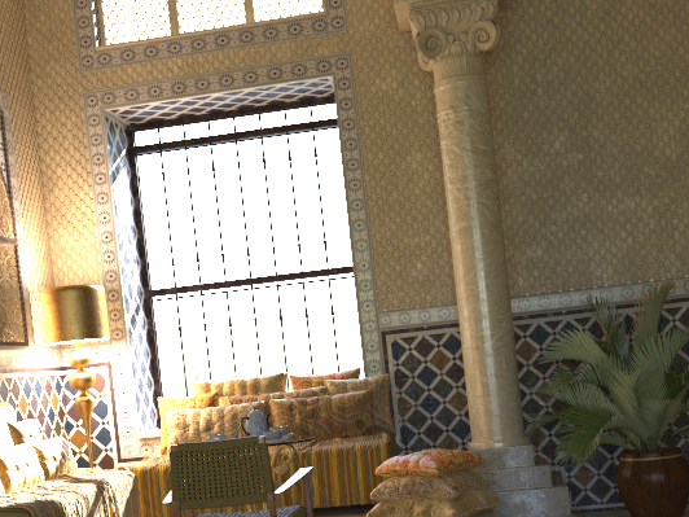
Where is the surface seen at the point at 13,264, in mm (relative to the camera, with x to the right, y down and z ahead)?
(-3710, 68, 12761)

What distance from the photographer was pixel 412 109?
44.6ft

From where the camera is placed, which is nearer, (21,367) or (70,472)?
(70,472)

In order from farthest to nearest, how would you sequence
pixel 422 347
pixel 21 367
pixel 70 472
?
pixel 422 347, pixel 21 367, pixel 70 472

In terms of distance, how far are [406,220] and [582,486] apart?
366 cm

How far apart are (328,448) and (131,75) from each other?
519 centimetres

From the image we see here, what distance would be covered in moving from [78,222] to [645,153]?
6.67 metres

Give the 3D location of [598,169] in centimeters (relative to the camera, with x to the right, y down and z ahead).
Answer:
(287, -99, 1332)

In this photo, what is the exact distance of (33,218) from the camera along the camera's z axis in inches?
532

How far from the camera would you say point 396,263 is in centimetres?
1347

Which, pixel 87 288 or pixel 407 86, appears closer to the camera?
pixel 87 288

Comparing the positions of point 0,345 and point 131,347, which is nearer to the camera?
point 0,345

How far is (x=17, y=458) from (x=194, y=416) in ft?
9.69

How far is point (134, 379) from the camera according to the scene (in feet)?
45.2

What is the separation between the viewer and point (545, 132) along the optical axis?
13.4 meters

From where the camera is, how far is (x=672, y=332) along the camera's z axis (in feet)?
41.1

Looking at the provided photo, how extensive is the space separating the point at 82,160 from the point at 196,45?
1.93 meters

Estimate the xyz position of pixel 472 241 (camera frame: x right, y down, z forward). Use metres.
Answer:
(1.36, -0.17, 12.47)

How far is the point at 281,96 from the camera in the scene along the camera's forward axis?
47.3ft

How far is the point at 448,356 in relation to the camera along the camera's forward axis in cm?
1331

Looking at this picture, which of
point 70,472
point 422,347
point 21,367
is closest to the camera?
point 70,472

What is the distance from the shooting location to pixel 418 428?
1328 centimetres

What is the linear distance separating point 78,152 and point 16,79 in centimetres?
109
